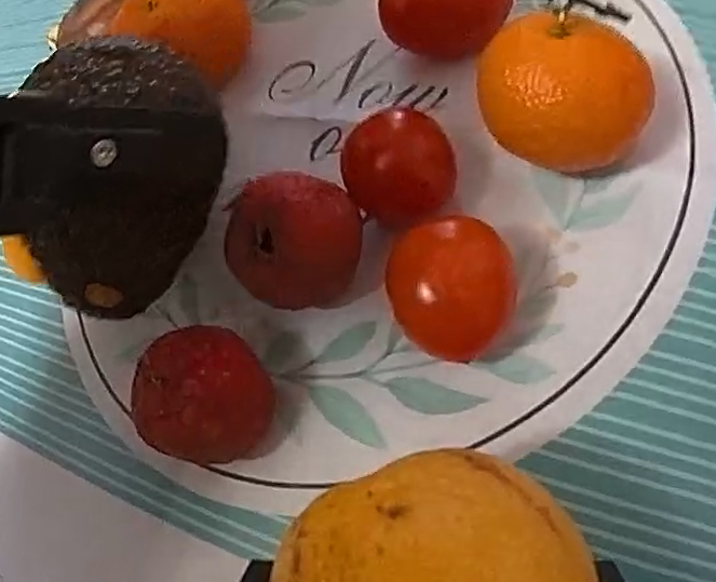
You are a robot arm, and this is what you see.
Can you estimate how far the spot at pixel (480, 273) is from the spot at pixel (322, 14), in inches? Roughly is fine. 5
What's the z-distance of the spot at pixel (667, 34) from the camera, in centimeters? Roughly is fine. 16
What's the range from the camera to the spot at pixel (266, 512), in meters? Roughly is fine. 0.15
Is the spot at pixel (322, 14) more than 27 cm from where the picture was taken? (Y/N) N
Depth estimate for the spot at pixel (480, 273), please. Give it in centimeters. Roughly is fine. 13
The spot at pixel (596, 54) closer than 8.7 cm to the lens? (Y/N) N
